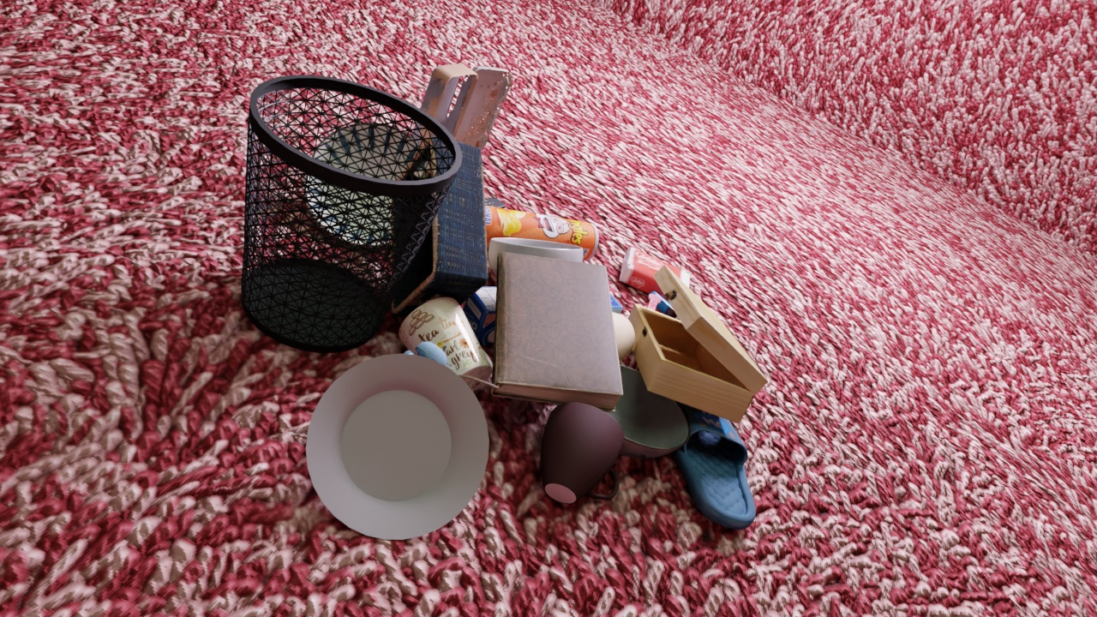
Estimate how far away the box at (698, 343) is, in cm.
103.6
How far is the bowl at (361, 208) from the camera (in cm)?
110.1
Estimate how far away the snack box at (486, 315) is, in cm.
106.2
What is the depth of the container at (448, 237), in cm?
97.6
